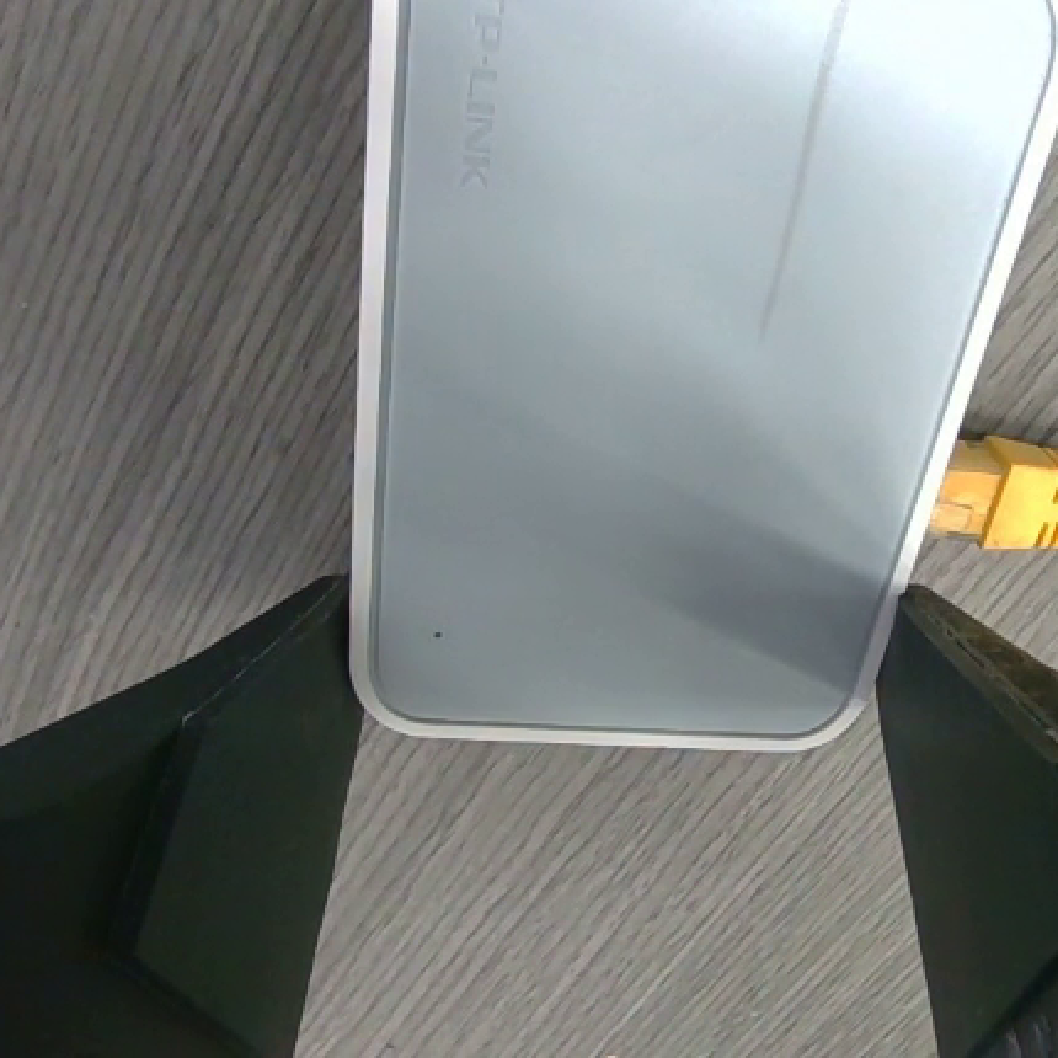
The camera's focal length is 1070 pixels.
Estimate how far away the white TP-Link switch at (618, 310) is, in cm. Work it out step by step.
Actual size ≈ 6.8 cm
Opposite edges: (364, 300), (993, 325)
Apparent size = √((993 − 364)² + (325 − 300)²) = 629 px
Distance = focal length × actual size / apparent size = 1070 × 6.8 / 629 = 11.6 cm
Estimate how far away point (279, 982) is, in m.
0.110
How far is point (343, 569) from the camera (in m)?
0.151
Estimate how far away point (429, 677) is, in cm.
13.4
